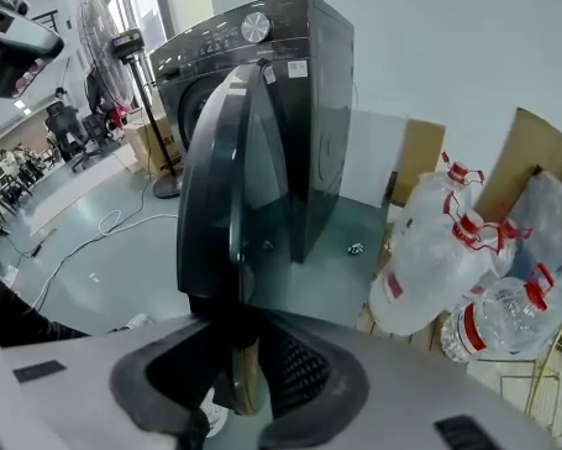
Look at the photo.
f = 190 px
what depth is the spot at <193, 97> at
I need it in centimetres.
45.3 centimeters.

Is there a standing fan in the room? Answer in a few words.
Yes, there is.

closer one? the machine seen at <283, 80> / the spot at <121, 226>
The machine seen at <283, 80>.

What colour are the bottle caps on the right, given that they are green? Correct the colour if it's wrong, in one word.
Red

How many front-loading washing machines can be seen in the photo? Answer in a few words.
Just one.

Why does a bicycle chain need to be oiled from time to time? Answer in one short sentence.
Oil reduces friction and helps keep the chain from rusting.

